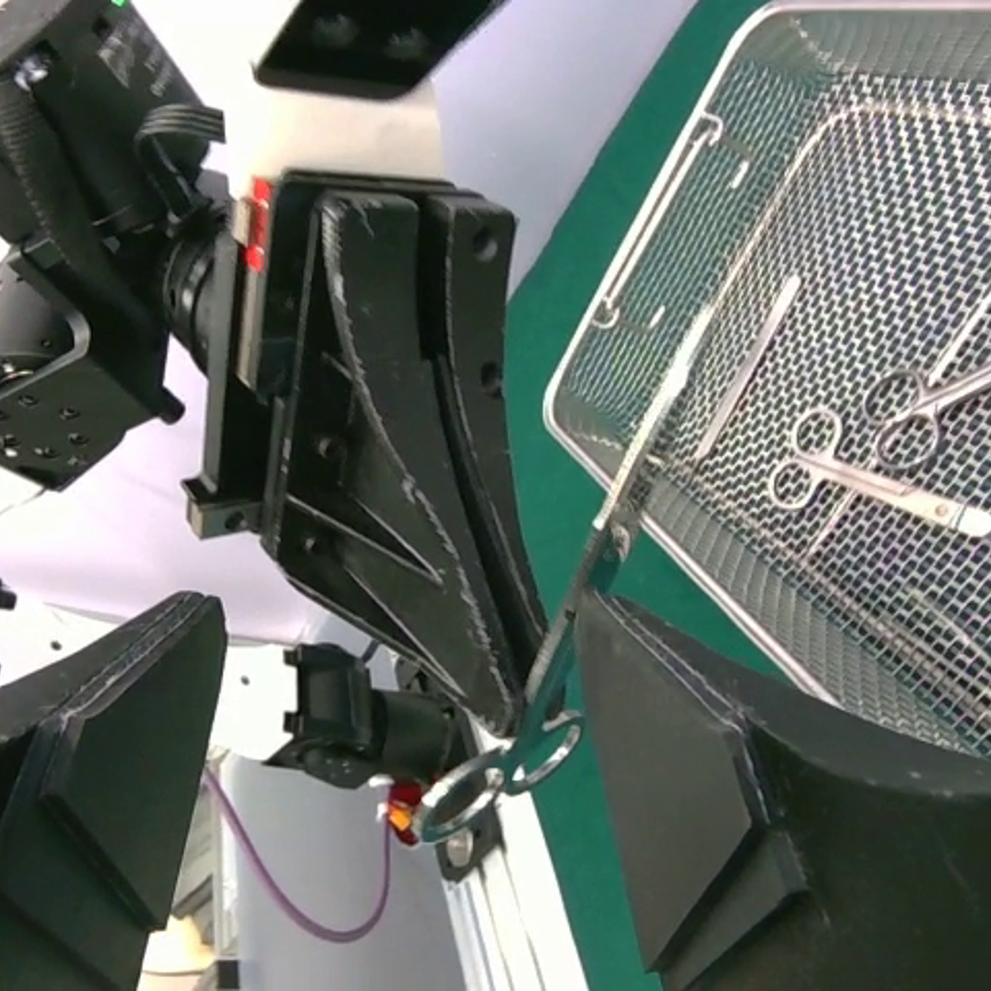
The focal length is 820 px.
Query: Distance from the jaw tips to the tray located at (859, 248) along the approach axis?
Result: 267 millimetres along the approach axis.
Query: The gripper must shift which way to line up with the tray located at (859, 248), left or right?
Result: Going by the photo, right.
